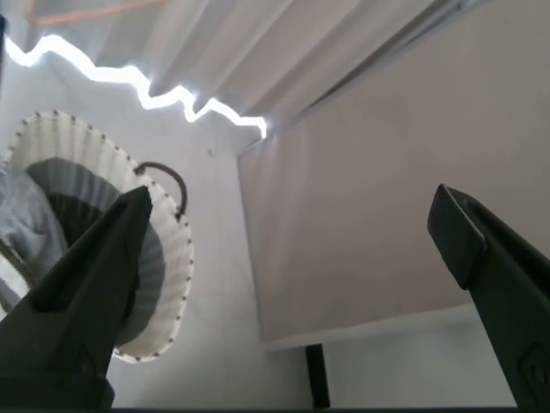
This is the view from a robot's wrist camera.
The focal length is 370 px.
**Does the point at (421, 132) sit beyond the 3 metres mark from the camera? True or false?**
false

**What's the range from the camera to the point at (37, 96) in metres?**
1.173 metres

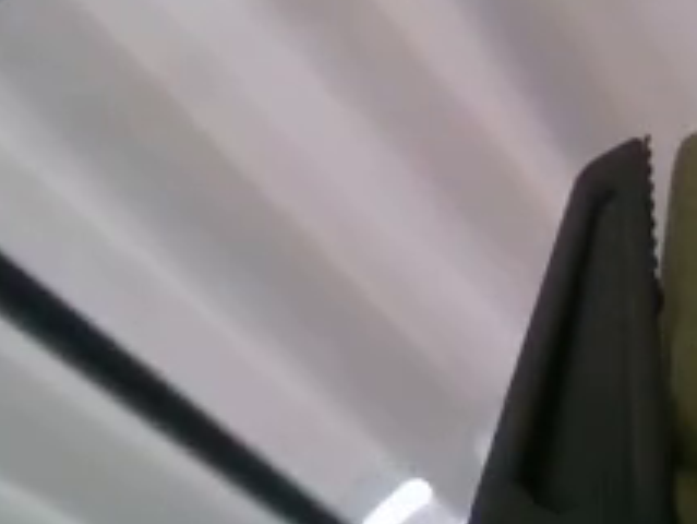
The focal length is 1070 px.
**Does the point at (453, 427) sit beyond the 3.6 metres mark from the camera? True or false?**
false

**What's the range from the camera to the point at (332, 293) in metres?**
1.345 metres

